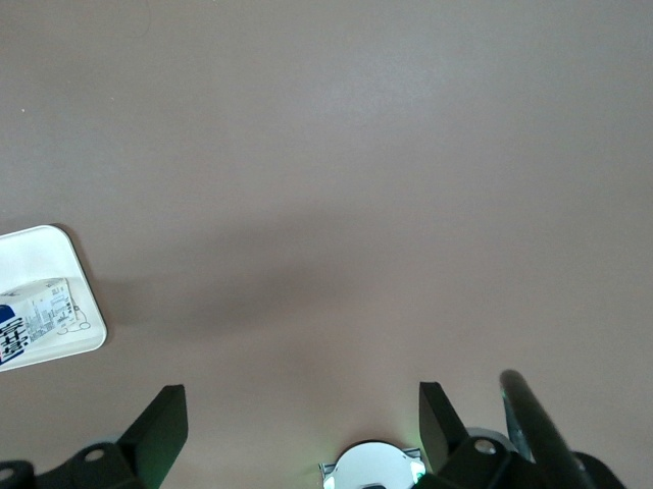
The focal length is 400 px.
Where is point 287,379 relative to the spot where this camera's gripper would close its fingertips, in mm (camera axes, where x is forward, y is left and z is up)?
(514, 61, -170)

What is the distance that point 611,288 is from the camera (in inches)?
24.89

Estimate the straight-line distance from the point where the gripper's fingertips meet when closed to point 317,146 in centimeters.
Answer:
46.6

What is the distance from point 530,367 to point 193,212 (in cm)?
61.3

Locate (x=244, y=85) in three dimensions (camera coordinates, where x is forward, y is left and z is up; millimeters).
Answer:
(562, 121, 230)

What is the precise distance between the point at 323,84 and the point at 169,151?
0.248 m

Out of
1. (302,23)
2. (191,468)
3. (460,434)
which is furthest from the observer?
(191,468)

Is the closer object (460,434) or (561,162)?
(460,434)

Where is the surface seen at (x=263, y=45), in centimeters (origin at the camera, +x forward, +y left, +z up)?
(54.9, 9.2, 28.1)

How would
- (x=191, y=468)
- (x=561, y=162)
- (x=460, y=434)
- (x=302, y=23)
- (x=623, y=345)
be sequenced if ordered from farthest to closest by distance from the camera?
(x=191, y=468) → (x=623, y=345) → (x=561, y=162) → (x=302, y=23) → (x=460, y=434)

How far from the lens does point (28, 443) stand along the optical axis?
71.3 centimetres

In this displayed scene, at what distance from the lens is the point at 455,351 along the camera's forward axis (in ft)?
2.173

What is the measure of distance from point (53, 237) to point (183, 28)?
37.5cm

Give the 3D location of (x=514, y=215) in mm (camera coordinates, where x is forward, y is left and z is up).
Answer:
(604, -285, 47)

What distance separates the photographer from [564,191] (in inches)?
23.39

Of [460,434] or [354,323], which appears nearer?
[460,434]

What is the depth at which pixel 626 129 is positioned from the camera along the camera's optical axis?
22.48 inches

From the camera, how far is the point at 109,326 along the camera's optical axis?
2.147 feet

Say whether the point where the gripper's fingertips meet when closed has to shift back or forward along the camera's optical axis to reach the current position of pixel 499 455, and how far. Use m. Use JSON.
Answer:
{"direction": "back", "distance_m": 0.063}

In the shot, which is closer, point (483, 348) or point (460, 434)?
point (460, 434)

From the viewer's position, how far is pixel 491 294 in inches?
25.06

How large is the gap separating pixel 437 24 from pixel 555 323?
1.642 ft

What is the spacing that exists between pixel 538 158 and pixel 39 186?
756mm

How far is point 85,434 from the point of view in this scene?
708 millimetres

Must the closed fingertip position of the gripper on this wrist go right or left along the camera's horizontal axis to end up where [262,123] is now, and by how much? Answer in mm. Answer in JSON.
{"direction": "left", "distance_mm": 86}

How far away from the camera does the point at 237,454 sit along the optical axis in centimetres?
71.8

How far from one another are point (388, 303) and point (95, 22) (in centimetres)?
59.1
